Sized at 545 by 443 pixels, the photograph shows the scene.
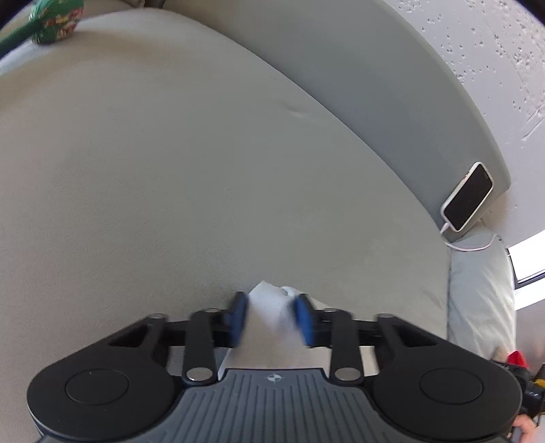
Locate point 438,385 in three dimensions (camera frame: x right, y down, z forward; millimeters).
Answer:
(43, 38, 48)

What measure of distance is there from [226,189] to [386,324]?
0.160 meters

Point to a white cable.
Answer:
(468, 250)

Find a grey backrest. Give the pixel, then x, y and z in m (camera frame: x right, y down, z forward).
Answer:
(358, 68), at (0.151, -0.313, 0.369)

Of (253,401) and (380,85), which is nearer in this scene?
(253,401)

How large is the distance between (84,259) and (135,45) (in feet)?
0.927

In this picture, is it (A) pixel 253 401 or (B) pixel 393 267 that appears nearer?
(A) pixel 253 401

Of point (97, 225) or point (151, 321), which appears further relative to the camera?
point (97, 225)

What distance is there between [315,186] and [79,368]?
0.866ft

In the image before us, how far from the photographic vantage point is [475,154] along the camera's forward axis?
403mm

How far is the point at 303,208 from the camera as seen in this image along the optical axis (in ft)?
0.810

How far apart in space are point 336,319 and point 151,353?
69 millimetres

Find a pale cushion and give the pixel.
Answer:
(480, 290)

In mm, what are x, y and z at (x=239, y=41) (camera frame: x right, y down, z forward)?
(-68, -369, 362)

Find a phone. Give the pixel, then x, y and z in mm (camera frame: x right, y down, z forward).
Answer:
(468, 197), at (429, -94, 438)

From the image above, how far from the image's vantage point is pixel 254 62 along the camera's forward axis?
0.331 meters

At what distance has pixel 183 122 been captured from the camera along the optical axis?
20.4 cm

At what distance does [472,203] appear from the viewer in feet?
1.451

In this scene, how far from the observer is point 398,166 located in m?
0.450

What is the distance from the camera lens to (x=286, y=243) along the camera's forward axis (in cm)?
21.6

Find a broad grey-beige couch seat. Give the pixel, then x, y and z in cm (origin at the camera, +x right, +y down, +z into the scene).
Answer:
[170, 170], at (-8.2, -5.3, 17.8)

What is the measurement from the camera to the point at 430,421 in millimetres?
38
